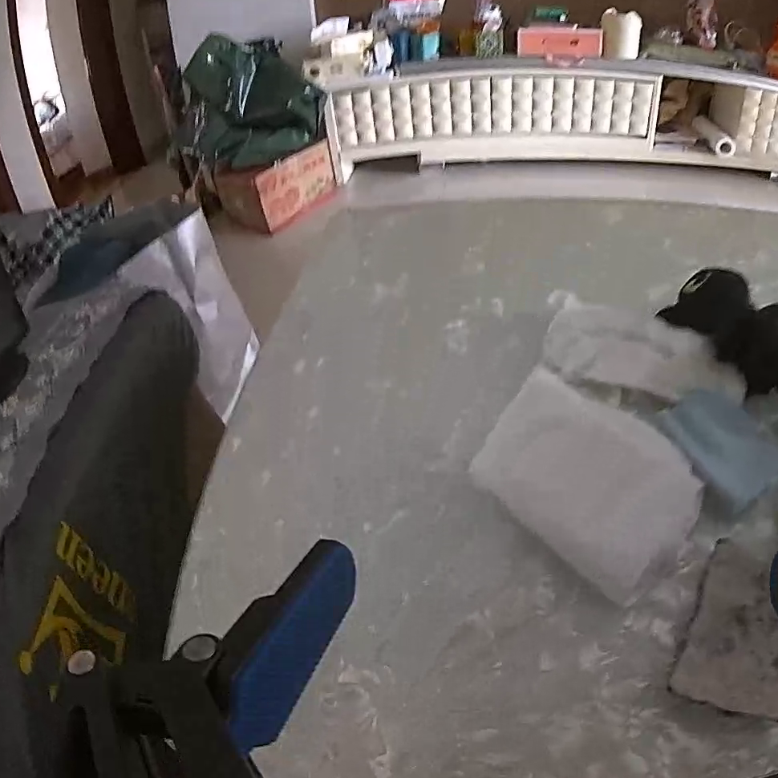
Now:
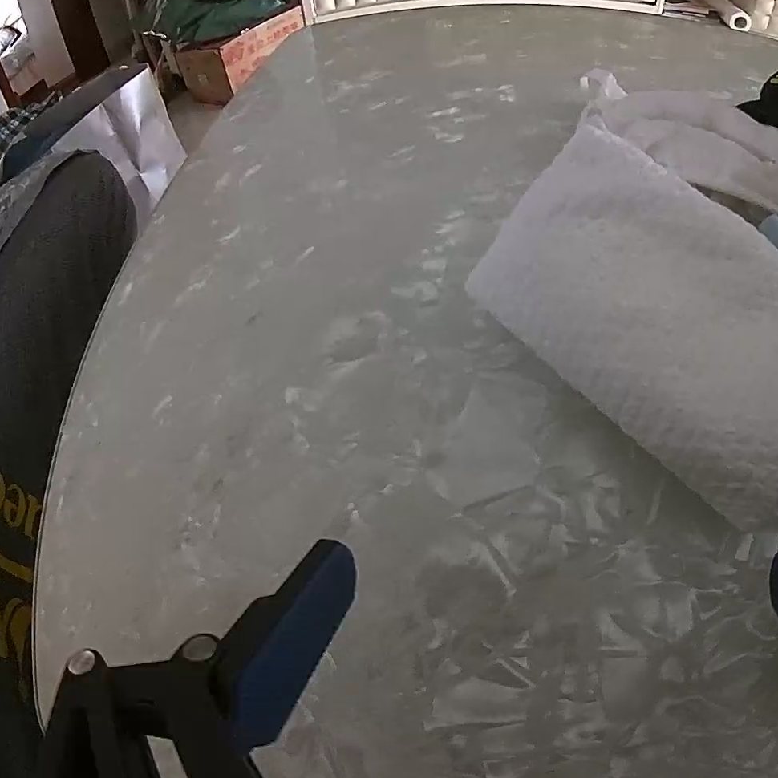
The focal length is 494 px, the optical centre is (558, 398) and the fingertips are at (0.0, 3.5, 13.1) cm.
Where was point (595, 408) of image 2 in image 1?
[541, 539]
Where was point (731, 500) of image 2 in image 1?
[612, 590]
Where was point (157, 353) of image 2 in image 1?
[266, 492]
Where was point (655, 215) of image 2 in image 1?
[578, 427]
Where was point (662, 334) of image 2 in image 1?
[578, 499]
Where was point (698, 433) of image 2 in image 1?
[595, 555]
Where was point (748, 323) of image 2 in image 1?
[625, 492]
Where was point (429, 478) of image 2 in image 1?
[448, 579]
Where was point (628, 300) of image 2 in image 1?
[559, 480]
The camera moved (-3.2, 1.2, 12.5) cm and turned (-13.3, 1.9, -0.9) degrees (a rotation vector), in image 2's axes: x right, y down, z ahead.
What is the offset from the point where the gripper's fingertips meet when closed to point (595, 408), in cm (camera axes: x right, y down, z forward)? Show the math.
Same point in image 1: (541, 539)
Lens distortion: small
Without the rotation = (541, 539) rotated by (13.3, -1.9, 0.9) degrees = (524, 420)
Disparity in x = 524 - 595 = -71 px
Pixels from centre = 524 - 558 = -34 px
Depth = (focal length × move right - pixels from centre × move ahead) / disparity = (494 × (-3.2) - (-34) × 12.5) / (-71) = (-1580.8 - (-425)) / (-71) = -1155.8 / (-71) = 16.3 cm
Right of the camera = (x - centre x) × depth / focal length = (595 - 558) × 16.3 / 494 = 1.2 cm
Down from the camera = (y - centre y) × depth / focal length = (408 - 398) × 16.3 / 494 = 0.3 cm
Offset = (right, down, depth) - fingertips = (1.2, 0.3, 16.3) - (0.0, 3.5, 13.1) = (1.2, -3.2, 3.2) cm
Between the fingers? no
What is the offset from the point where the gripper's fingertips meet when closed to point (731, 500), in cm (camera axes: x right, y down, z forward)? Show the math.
Same point in image 1: (612, 590)
Lens distortion: small
Without the rotation = (612, 590) rotated by (13.3, -1.9, 0.9) degrees = (591, 467)
Disparity in x = 591 - 731 = -140 px
Pixels from centre = 591 - 558 = 33 px
Depth = (focal length × move right - pixels from centre × move ahead) / disparity = (494 × (-3.2) - 33 × 12.5) / (-140) = (-1580.8 - 412.5) / (-140) = -1993.3 / (-140) = 14.2 cm
Right of the camera ≈ 5.3 cm
Down from the camera ≈ 3.1 cm
Offset = (right, down, depth) - fingertips = (5.3, 3.1, 14.2) - (0.0, 3.5, 13.1) = (5.3, -0.4, 1.1) cm
Between the fingers? no
